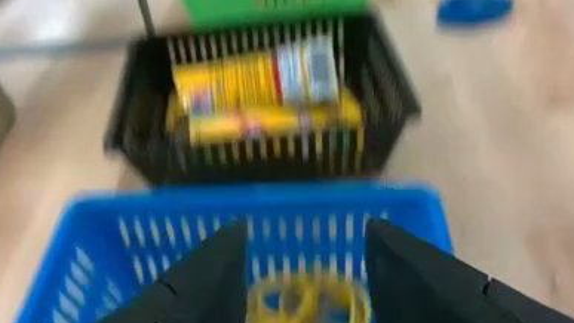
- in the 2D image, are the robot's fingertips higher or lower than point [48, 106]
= lower
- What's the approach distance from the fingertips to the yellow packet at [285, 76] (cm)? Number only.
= 16.8
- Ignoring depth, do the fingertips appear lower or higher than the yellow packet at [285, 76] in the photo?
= lower
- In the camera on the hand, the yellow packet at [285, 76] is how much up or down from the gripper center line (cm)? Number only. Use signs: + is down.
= -0.4
